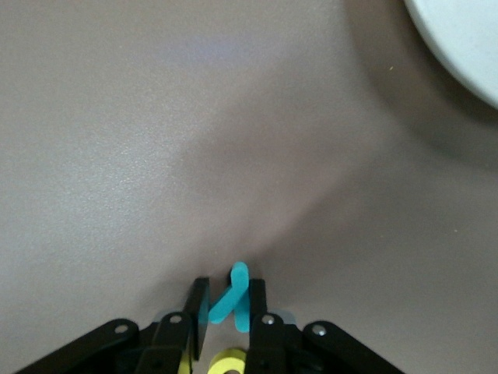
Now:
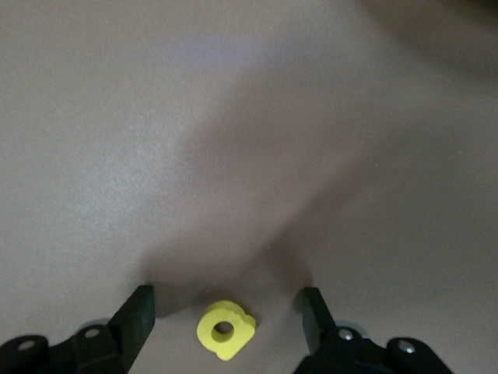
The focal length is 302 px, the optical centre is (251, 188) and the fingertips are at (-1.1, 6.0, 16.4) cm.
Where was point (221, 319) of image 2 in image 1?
[230, 367]
